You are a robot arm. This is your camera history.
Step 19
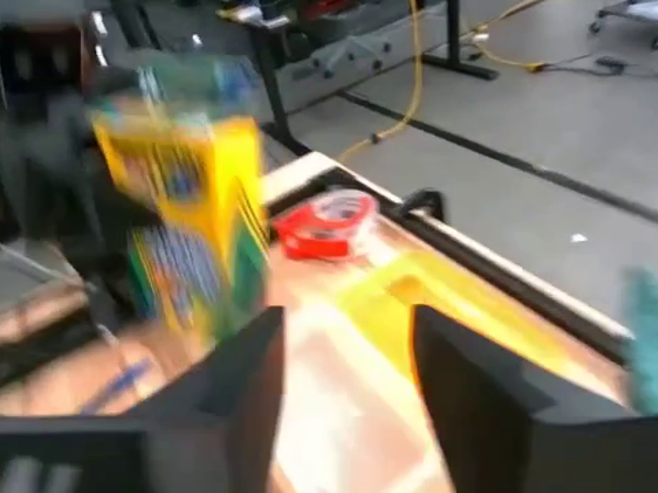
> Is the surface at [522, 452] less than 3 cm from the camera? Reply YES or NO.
NO
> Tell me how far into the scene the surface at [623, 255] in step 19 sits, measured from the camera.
About 168.4 cm
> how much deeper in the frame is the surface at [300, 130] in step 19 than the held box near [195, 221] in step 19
About 269.7 cm
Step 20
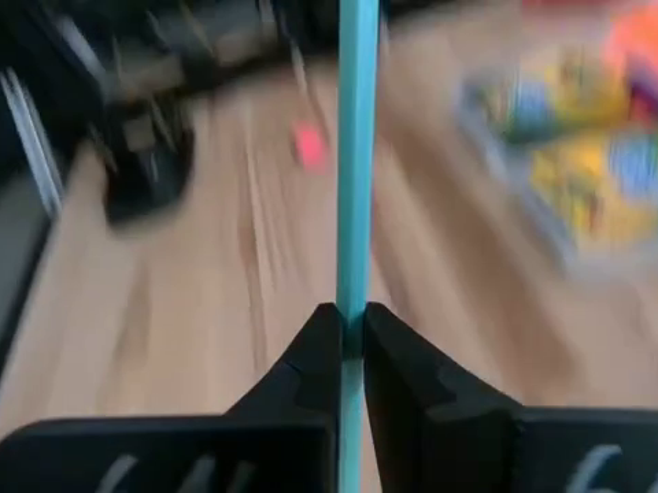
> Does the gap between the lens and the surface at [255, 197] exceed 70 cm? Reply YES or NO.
NO
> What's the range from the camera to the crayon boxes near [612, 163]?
About 28.7 cm
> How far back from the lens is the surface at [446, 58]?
About 47.0 cm
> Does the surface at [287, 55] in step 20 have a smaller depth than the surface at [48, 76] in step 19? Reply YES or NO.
NO
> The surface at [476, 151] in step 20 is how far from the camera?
About 36.9 cm
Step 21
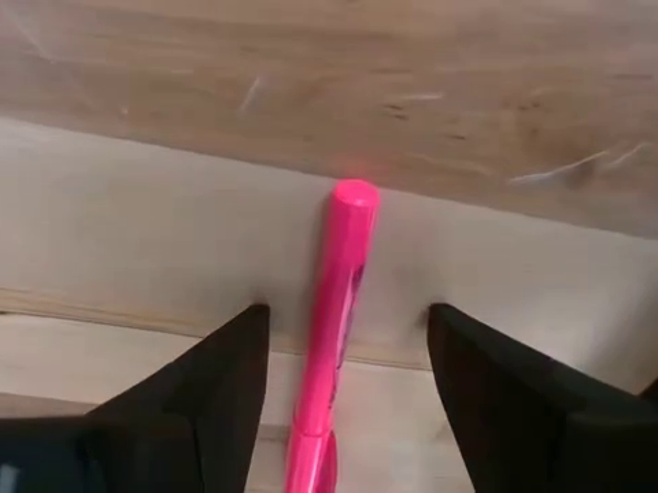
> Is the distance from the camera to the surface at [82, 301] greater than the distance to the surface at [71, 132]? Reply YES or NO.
YES
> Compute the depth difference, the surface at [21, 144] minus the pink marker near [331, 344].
About -2.9 cm
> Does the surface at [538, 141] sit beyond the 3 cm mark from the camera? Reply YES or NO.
YES
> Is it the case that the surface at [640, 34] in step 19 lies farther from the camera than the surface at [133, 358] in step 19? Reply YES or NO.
YES
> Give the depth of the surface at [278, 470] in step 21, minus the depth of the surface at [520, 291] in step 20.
-12.6 cm
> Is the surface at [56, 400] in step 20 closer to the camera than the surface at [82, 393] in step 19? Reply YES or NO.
YES
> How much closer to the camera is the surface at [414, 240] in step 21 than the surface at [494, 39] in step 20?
37.7 cm
